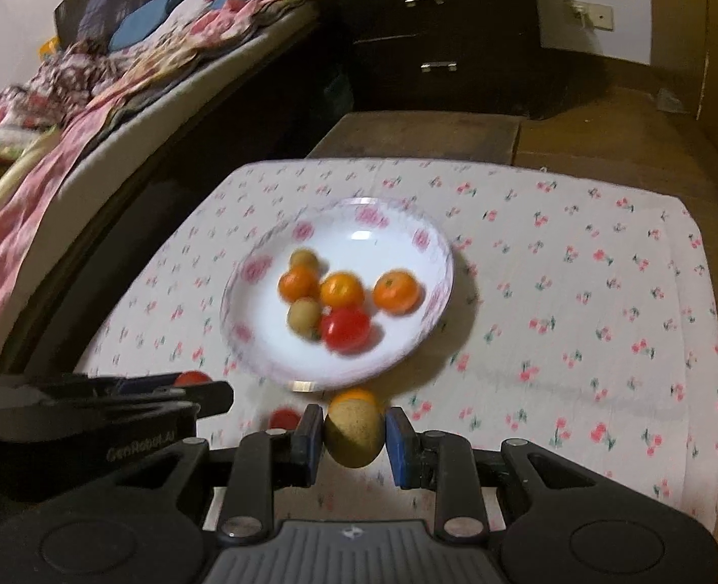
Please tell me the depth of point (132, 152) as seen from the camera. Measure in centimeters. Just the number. 43.1
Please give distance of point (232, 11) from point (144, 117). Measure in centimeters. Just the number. 41.3
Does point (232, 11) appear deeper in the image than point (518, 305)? yes
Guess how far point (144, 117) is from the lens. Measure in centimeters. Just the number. 43.7
